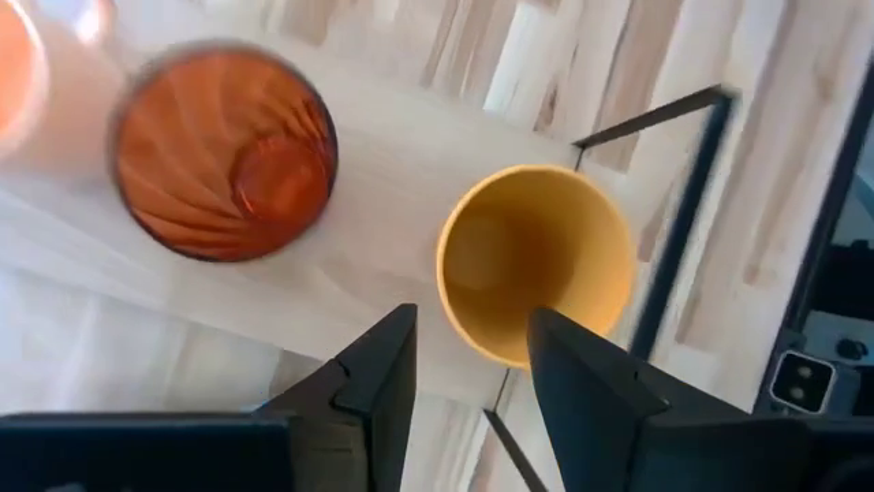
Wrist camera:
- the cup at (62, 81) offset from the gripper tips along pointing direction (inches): 6
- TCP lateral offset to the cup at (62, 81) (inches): left by 8
